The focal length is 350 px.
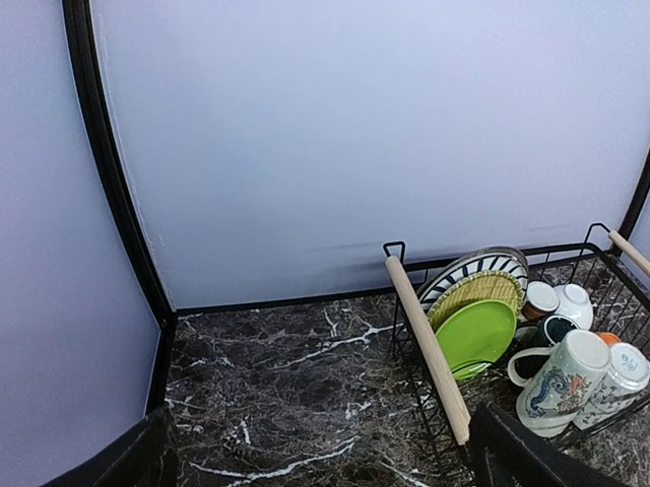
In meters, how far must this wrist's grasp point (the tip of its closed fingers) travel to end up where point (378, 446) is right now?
0.398

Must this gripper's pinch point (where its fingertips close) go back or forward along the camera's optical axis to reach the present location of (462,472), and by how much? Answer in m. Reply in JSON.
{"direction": "back", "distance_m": 0.035}

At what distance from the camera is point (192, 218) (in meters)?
0.552

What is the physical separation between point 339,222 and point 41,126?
47.6 cm

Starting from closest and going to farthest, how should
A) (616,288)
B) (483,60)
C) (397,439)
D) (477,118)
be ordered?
1. (397,439)
2. (483,60)
3. (477,118)
4. (616,288)

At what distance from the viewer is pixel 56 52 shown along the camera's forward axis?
0.309m

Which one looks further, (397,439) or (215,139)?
(215,139)

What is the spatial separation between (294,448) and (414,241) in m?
0.422

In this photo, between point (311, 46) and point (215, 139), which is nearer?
point (311, 46)

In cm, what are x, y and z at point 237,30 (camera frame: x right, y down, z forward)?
(-10.7, -28.7, 40.0)

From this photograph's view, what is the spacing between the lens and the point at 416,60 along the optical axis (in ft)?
1.486

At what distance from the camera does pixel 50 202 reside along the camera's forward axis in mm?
324

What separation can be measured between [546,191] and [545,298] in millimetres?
275

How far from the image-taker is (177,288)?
2.068 feet

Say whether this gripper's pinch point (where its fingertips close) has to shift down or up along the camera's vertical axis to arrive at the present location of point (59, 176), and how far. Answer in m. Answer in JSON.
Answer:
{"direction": "up", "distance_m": 0.139}

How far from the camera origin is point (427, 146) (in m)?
0.536

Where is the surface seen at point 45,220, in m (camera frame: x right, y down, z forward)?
(-0.309, -0.027, 0.313)

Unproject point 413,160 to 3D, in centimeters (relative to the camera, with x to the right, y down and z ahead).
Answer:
(16.1, -13.8, 54.9)

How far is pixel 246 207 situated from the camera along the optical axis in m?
0.556

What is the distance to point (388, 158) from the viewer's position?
541 mm

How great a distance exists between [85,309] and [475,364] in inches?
22.63

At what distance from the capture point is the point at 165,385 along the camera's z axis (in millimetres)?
496

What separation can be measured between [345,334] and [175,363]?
0.297m

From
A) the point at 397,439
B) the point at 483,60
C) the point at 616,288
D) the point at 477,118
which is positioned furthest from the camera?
the point at 616,288

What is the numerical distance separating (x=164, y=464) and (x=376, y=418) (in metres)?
0.431

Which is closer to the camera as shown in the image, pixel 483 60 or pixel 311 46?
pixel 311 46

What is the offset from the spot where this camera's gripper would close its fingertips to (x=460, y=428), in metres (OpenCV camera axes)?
(0.116, 0.098, 0.150)
